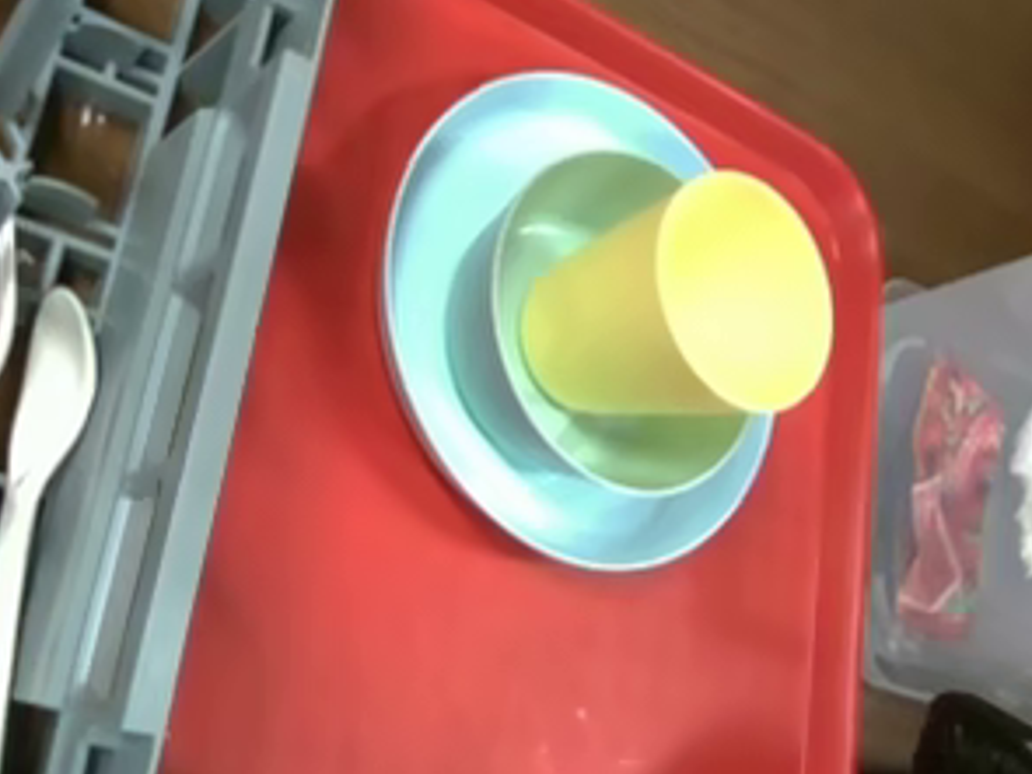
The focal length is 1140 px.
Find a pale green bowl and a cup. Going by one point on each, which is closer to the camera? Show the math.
Pale green bowl: pixel (641, 453), depth ≈ 39.7 cm
Cup: pixel (683, 313), depth ≈ 33.8 cm
Depths: 33.8 < 39.7
Closer: cup
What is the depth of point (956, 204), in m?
0.587
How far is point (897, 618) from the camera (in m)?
0.481
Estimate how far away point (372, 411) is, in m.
0.383
